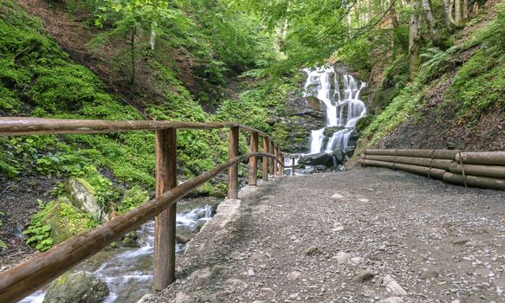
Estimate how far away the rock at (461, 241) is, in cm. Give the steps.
Endpoints: (452, 241), (470, 240)
True size ≈ 13.7 cm
Size in the image = √((470 - 452)² + (241 - 240)²) = 18 px
Focal length ≈ 320 px
Distance from the camera = focal length · true size / size in the image = 320 · 13.7 / 18 = 243.6 cm
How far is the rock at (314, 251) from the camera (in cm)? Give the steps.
Endpoints: (305, 253), (321, 250)
True size ≈ 13.0 cm
Size in the image = √((321 - 305)² + (253 - 250)²) = 16 px
Distance from the camera = focal length · true size / size in the image = 320 · 13.0 / 16 = 260.0 cm
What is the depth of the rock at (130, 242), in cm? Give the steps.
Endpoints: (120, 242), (138, 243)
True size ≈ 27.9 cm
Size in the image = √((138 - 120)² + (243 - 242)²) = 18 px
Distance from the camera = focal length · true size / size in the image = 320 · 27.9 / 18 = 496.0 cm
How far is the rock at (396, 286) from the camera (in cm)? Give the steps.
Endpoints: (385, 275), (405, 295)
True size ≈ 16.9 cm
Size in the image = √((405 - 385)² + (295 - 275)²) = 28 px
Distance from the camera = focal length · true size / size in the image = 320 · 16.9 / 28 = 193.1 cm
